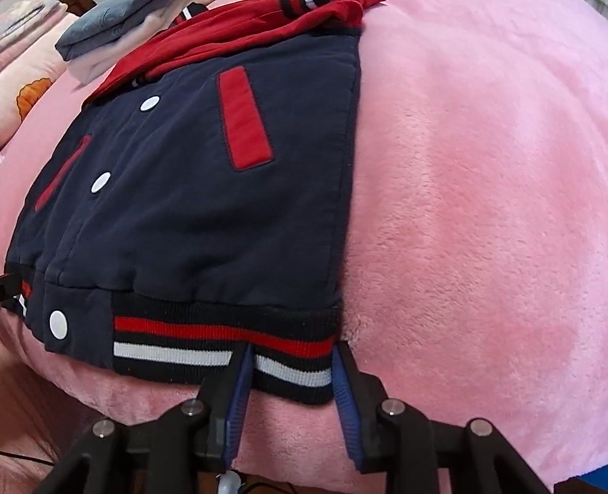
Question: Distance of the point at (215, 61) from camera < 310 mm? Reply YES or NO.
Answer: YES

Question: When you look at this photo, can you tell me which of the two, the point at (126, 64) or the point at (457, 123), is positioned farther away from the camera that took it?
Answer: The point at (126, 64)

Question: I'd like the distance from the camera to the point at (308, 182).
Answer: Approximately 115 mm

